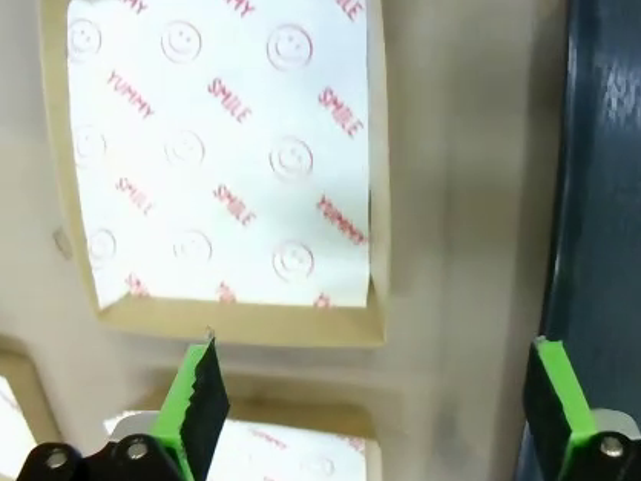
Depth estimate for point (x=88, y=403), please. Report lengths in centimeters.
Its depth is about 30.0 cm.
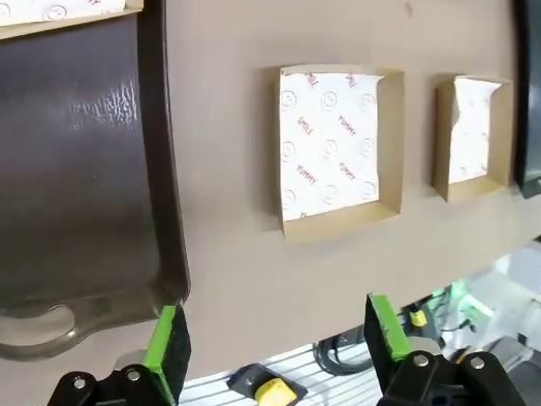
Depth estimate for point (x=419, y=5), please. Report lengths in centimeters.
Its depth is about 35.4 cm.
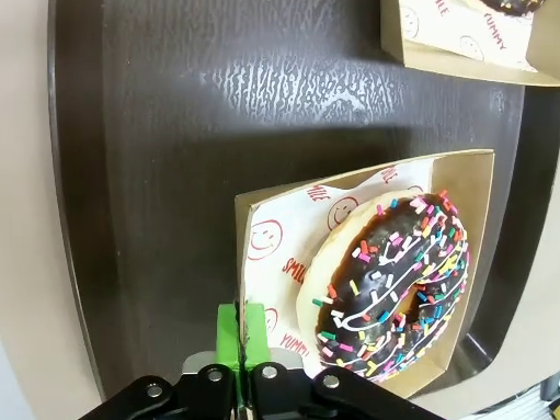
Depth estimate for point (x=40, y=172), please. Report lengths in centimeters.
Its depth is about 17.3 cm.
